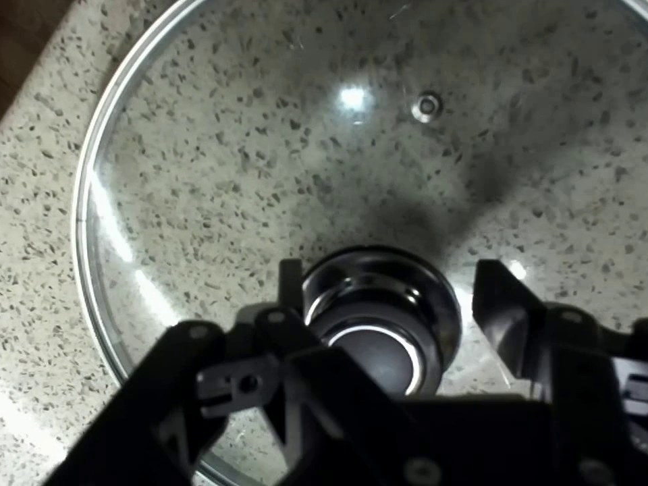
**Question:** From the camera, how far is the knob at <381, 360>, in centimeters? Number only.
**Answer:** 16.2

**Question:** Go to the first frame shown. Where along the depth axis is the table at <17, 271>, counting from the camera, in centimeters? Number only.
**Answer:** 23.7

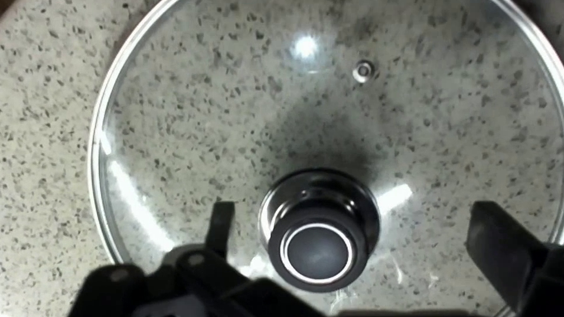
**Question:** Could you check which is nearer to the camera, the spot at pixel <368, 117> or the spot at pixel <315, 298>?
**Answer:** spot at pixel <368, 117>

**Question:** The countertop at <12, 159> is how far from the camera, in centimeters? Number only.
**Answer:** 26.2

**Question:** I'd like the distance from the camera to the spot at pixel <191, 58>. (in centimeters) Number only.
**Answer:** 23.1

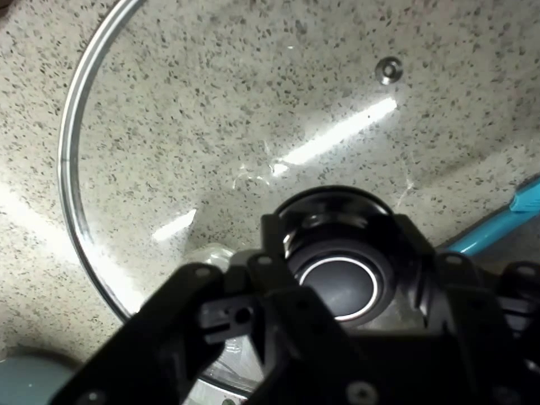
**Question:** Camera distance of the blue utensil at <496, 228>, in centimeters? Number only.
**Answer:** 32.3

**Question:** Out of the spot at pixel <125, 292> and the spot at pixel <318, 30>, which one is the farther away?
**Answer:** spot at pixel <125, 292>

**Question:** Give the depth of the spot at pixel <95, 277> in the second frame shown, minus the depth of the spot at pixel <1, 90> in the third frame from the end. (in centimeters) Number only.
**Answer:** -101.4

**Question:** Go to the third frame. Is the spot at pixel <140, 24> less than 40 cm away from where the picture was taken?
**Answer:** yes

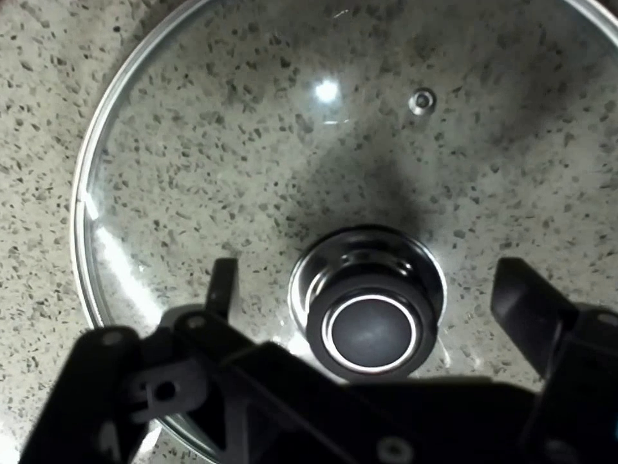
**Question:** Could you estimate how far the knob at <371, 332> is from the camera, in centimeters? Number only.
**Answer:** 18.0

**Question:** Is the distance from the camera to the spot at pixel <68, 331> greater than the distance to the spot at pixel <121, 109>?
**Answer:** yes

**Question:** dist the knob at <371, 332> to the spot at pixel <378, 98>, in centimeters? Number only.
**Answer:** 9.4

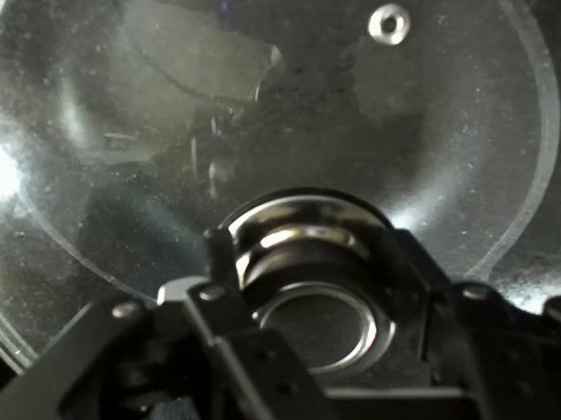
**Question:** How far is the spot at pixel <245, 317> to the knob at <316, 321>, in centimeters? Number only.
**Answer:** 4.5

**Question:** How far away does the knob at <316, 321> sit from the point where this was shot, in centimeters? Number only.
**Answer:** 15.9

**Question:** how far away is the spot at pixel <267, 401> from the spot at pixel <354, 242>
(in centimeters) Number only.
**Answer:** 8.7

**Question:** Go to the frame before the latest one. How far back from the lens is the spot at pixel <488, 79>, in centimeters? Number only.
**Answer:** 19.2

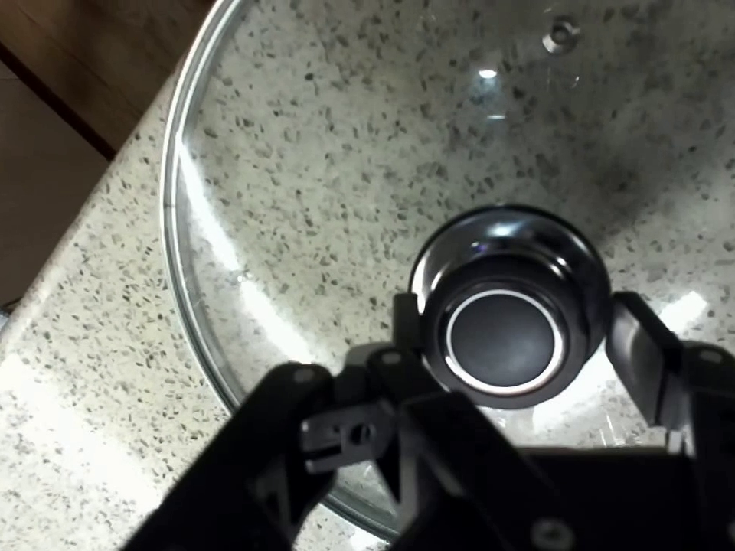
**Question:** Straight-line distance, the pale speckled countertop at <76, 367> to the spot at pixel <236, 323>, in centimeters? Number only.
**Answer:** 9.2

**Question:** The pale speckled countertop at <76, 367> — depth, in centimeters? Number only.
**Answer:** 27.8

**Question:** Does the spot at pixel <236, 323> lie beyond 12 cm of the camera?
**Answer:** yes

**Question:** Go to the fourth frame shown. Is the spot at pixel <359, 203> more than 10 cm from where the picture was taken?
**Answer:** yes

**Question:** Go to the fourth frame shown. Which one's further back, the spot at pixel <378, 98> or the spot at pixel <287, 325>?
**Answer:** spot at pixel <287, 325>

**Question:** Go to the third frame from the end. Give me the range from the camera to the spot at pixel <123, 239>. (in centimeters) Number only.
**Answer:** 22.2

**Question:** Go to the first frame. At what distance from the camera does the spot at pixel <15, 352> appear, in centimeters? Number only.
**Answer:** 25.5

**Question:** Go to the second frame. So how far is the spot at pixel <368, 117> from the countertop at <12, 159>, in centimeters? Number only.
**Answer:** 21.4

